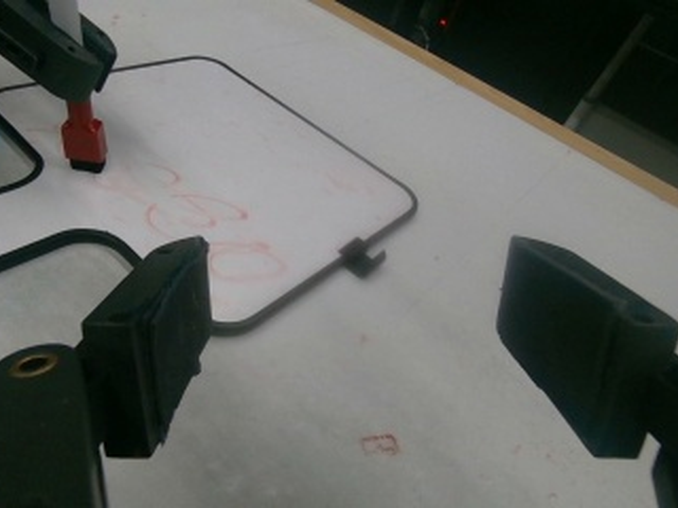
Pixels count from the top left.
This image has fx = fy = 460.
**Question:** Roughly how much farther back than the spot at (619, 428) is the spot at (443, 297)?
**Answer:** 15.9 centimetres

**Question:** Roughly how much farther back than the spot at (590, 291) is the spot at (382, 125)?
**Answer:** 26.9 centimetres

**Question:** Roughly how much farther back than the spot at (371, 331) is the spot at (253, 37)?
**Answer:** 19.3 centimetres

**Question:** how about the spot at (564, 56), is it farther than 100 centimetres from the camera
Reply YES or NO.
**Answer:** YES

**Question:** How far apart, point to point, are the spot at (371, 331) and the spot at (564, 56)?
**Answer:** 155.2 centimetres

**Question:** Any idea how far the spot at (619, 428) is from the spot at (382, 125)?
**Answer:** 29.9 centimetres

